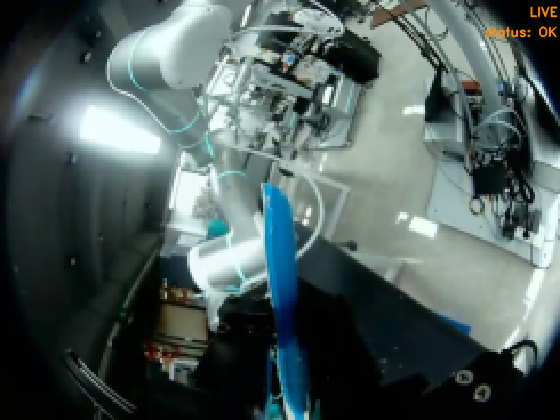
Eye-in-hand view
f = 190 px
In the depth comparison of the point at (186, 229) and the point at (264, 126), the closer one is the point at (264, 126).
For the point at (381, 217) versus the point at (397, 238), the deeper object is the point at (381, 217).
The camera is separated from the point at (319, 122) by 2.01 m.
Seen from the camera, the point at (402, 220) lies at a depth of 1.00 m.
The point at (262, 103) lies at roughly 3.35 m from the camera.
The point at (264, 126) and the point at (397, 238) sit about 4.36 m from each other.
